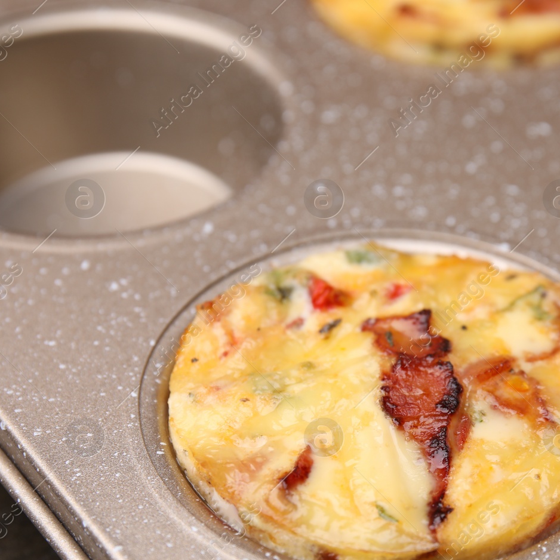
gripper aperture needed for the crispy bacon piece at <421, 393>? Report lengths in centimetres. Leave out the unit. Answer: 1.2
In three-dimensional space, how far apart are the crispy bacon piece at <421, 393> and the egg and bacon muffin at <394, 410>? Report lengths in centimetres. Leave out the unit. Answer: 0.5
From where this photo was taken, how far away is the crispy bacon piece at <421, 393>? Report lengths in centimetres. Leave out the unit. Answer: 21.0
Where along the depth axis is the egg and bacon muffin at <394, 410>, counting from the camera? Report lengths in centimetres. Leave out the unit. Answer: 20.8
